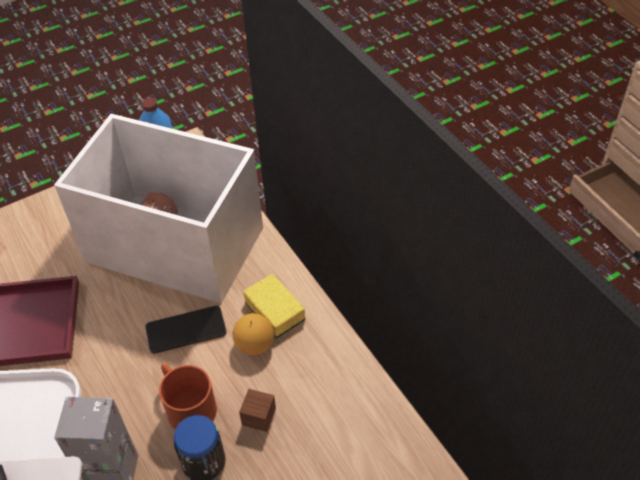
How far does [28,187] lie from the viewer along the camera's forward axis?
9.798 feet

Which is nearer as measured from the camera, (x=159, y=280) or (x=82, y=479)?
(x=82, y=479)

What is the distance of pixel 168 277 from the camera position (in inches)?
61.39

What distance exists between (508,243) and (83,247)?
2.719 ft

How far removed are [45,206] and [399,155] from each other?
2.599 ft

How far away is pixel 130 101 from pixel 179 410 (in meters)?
2.183

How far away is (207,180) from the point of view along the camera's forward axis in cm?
161.5

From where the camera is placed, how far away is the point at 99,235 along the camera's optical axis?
1537 mm

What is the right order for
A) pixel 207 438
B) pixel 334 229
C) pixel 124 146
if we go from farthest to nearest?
1. pixel 334 229
2. pixel 124 146
3. pixel 207 438

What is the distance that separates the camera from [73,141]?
10.291 ft

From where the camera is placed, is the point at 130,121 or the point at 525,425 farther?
the point at 130,121

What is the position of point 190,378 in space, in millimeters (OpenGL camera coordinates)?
(-221, -237, -1408)

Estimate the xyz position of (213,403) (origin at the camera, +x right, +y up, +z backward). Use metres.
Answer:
(-0.178, -0.274, -1.381)

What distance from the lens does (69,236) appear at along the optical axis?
1.677 meters

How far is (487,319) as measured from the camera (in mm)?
1364

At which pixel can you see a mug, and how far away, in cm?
(186, 393), 143.3 cm

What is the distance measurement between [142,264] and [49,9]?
255.2 centimetres

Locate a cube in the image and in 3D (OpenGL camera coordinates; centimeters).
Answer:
(257, 410), at (-10.3, -28.2, -136.1)

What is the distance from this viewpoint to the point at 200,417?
129.6cm
